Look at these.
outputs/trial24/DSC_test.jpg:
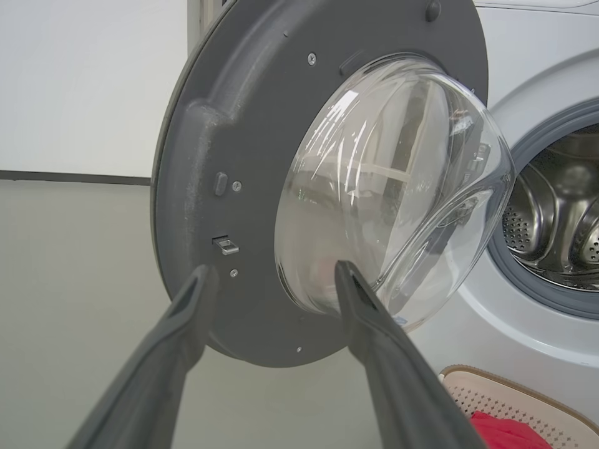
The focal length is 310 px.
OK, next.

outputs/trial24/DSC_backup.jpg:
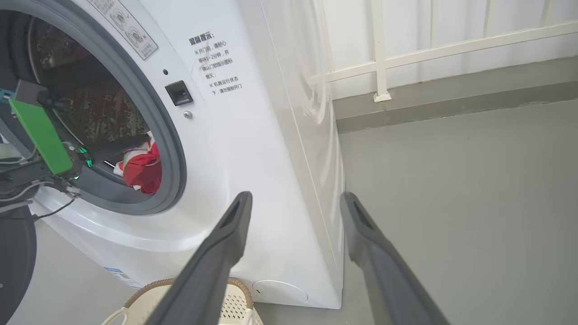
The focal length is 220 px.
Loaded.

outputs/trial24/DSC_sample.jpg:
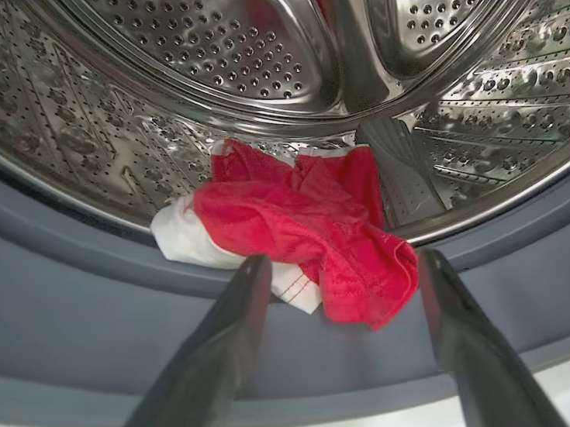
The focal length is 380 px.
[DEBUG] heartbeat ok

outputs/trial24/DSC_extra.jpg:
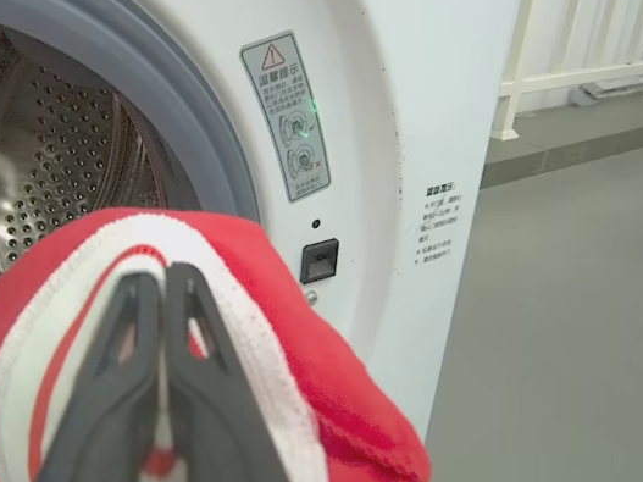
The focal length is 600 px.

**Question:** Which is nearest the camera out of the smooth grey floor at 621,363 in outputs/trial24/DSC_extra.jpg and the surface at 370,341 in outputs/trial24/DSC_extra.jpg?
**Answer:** Of the smooth grey floor at 621,363 in outputs/trial24/DSC_extra.jpg and the surface at 370,341 in outputs/trial24/DSC_extra.jpg, the camera is closer to the surface at 370,341 in outputs/trial24/DSC_extra.jpg.

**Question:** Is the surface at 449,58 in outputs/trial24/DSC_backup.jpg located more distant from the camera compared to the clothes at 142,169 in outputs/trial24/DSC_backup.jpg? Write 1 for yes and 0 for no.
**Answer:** 1

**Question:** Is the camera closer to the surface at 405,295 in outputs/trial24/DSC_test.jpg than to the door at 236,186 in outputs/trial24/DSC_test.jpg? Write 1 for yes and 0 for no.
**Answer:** 0

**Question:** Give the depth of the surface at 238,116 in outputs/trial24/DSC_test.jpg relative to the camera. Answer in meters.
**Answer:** Seen from the camera, the surface at 238,116 in outputs/trial24/DSC_test.jpg lies at a depth of 0.188 m.

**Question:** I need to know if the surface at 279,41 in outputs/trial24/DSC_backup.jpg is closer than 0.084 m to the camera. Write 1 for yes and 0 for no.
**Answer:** 0

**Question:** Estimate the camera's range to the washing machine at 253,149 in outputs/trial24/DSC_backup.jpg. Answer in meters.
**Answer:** The washing machine at 253,149 in outputs/trial24/DSC_backup.jpg appears at a camera distance of 0.208 m.

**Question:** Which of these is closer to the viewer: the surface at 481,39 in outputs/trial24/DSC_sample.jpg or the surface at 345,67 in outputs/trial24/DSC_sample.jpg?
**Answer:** Comparing how far the surface at 481,39 in outputs/trial24/DSC_sample.jpg and the surface at 345,67 in outputs/trial24/DSC_sample.jpg are from the camera, the nearer is the surface at 481,39 in outputs/trial24/DSC_sample.jpg.

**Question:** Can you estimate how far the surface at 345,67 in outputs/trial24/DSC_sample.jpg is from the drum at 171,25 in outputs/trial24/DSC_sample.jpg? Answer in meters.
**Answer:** The straight-line distance between the drum at 171,25 in outputs/trial24/DSC_sample.jpg and the surface at 345,67 in outputs/trial24/DSC_sample.jpg is 0.156 m.

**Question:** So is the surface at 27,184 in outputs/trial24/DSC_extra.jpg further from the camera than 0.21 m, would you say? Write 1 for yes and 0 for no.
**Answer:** 1

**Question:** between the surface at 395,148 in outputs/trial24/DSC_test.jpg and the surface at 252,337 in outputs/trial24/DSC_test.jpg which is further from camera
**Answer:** Between the surface at 252,337 in outputs/trial24/DSC_test.jpg and the surface at 395,148 in outputs/trial24/DSC_test.jpg, the one that lies farther from the camera is the surface at 252,337 in outputs/trial24/DSC_test.jpg.

